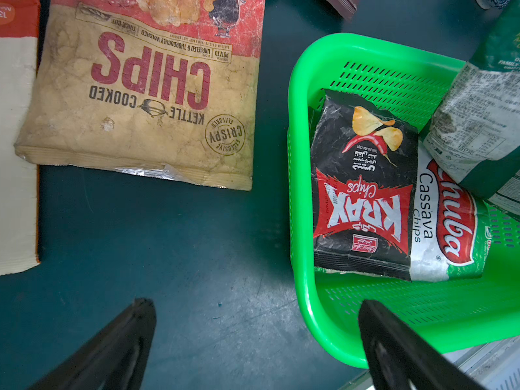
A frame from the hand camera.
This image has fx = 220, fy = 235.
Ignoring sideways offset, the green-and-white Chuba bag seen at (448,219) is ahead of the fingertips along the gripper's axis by 16.0 cm.
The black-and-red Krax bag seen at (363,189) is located 19.1 cm from the end effector's fingertips.
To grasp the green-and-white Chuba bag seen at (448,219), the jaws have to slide right.
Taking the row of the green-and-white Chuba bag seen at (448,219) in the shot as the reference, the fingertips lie below it.
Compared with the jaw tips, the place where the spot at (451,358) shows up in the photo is lower.
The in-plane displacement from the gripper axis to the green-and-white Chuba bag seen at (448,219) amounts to 23.4 cm to the right and 6.4 cm down.
